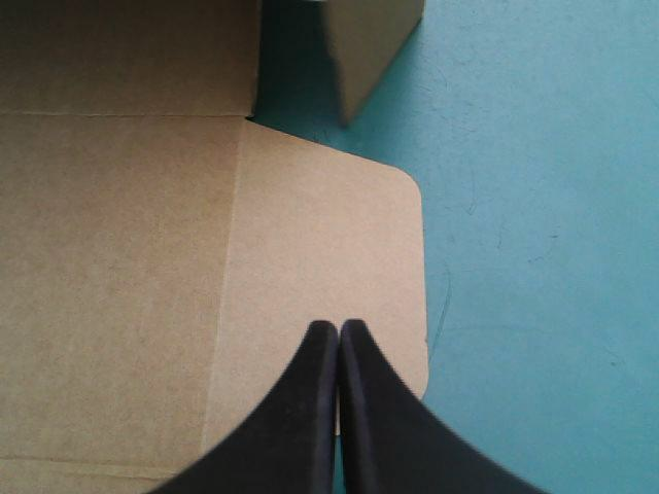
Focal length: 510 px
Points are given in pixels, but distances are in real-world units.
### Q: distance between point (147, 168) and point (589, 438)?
approx. 0.250 metres

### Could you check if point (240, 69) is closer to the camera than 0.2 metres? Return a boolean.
false

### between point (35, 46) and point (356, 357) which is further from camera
point (35, 46)

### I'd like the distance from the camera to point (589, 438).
approx. 0.222 metres

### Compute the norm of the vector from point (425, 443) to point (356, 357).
approx. 0.029 metres

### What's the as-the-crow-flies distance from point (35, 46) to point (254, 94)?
approx. 0.137 metres

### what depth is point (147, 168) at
approx. 0.276 metres

